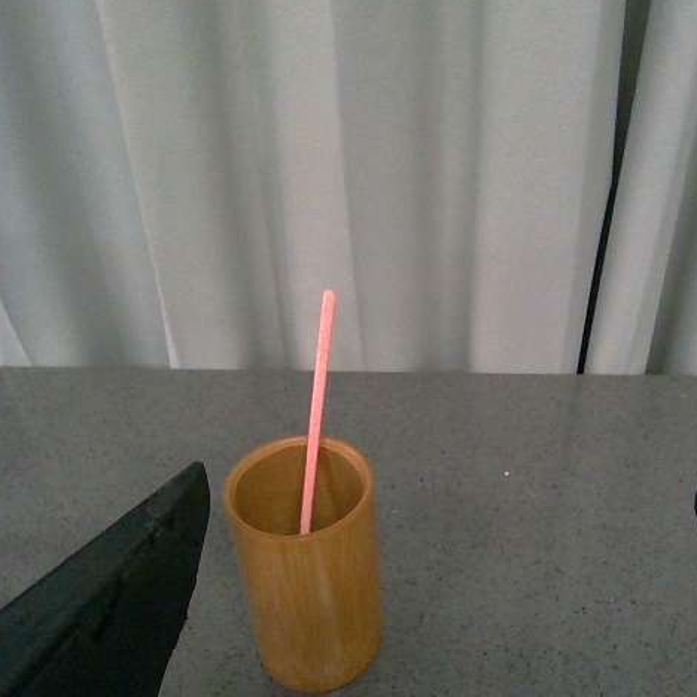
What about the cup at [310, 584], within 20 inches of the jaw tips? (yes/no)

Yes

